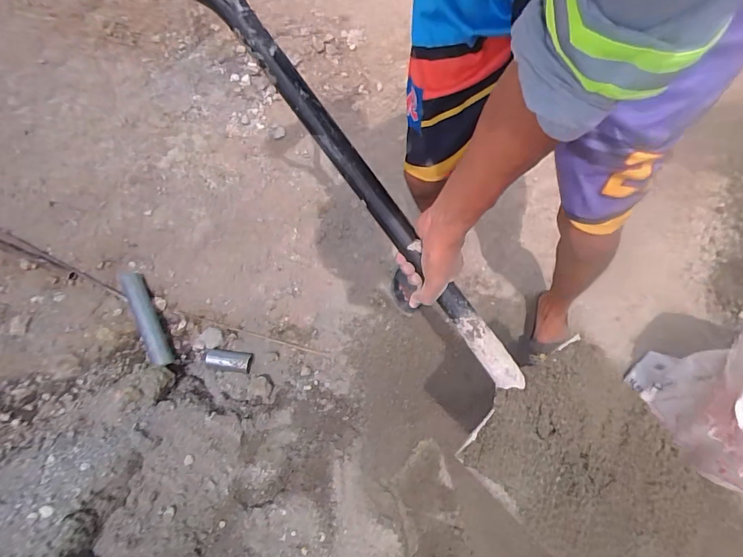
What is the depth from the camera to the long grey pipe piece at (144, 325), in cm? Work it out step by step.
Edges: (128, 272), (165, 365)
Real span across the line of sight ≈ 24.5 cm
Span in the image = √((165 - 128)² + (365 - 272)²) = 100 px
Focal length ≈ 450 px
Depth = focal length × real span / span in the image = 450 × 24.5 / 100 = 110.2 cm
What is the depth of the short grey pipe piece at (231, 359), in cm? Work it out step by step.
Edges: (204, 356), (251, 363)
Real span across the line of sight ≈ 11.5 cm
Span in the image = √((251 - 204)² + (363 - 356)²) = 48 px
Depth = focal length × real span / span in the image = 450 × 11.5 / 48 = 107.8 cm
